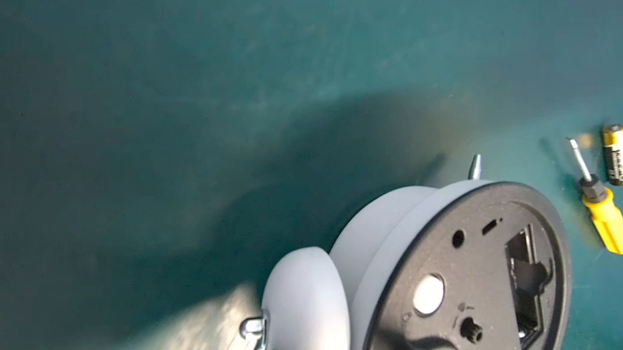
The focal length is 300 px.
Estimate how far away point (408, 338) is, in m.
0.093
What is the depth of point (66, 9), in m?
0.085
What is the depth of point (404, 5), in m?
0.137
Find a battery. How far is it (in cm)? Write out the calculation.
Location: (616, 155)
Edges: (612, 124), (621, 185)
Apparent size = √((621 - 612)² + (185 - 124)²) = 62 px
Physical size ≈ 5.1 cm
Distance from the camera = focal length · physical size / apparent size = 300 · 5.1 / 62 = 24.7 cm
